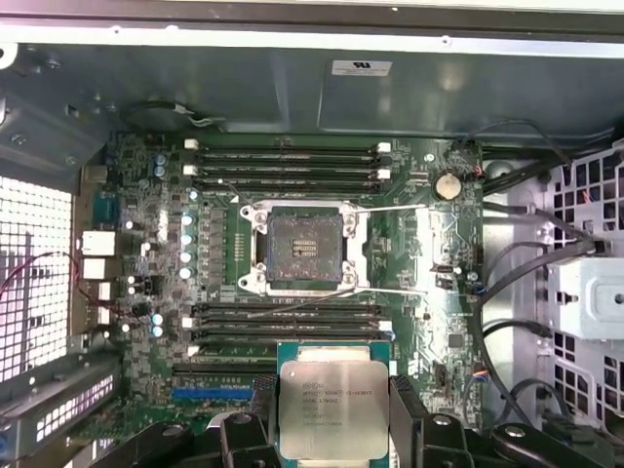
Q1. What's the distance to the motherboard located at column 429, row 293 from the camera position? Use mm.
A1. I'd say 308 millimetres.

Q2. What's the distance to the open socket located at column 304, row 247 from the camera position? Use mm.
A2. I'd say 304 millimetres.

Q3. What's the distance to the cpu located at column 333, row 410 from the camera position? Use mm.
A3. I'd say 150 millimetres.

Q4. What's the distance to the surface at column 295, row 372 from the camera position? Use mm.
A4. I'd say 151 millimetres.

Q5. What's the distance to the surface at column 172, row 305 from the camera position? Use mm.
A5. I'd say 303 millimetres.

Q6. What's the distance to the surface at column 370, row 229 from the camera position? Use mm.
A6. I'd say 308 millimetres.

